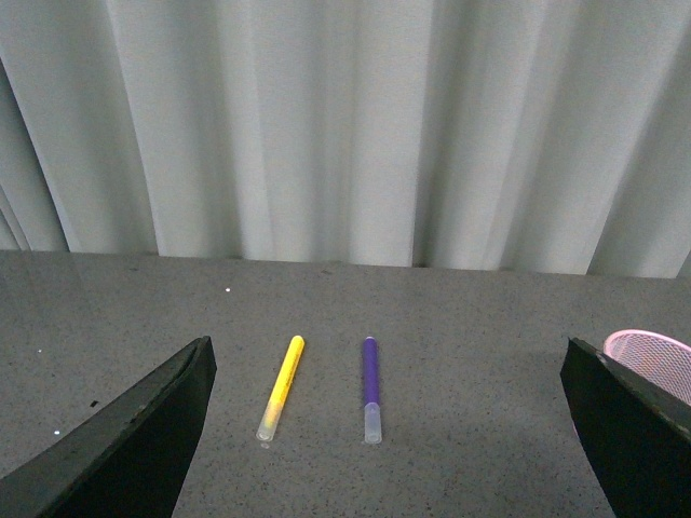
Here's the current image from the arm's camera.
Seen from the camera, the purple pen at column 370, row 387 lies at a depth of 0.44 m.
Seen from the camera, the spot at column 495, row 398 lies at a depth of 0.44 m.
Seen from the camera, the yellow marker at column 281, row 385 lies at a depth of 0.44 m.
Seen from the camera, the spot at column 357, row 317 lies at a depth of 0.55 m.
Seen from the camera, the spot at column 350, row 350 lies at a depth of 0.50 m.
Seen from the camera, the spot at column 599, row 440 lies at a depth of 0.09 m.
